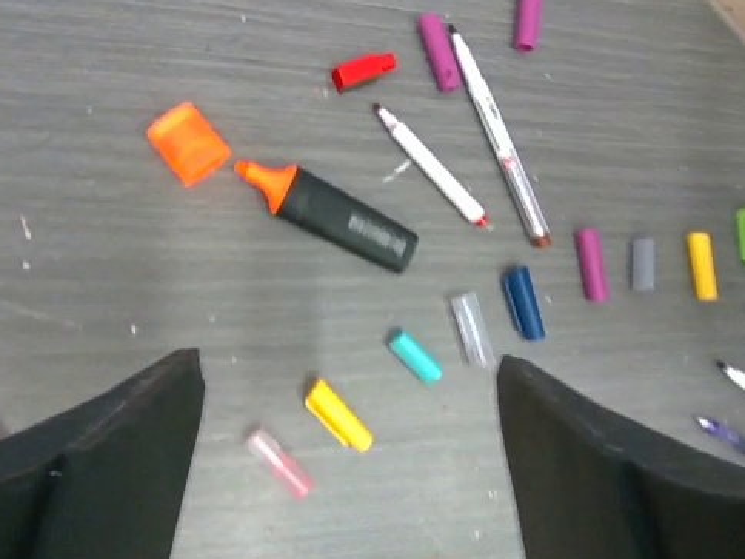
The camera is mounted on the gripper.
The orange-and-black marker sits 16 cm from the gripper's fingertips.
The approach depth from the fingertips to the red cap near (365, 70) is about 21 cm.
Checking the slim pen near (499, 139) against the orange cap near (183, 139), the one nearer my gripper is the orange cap.
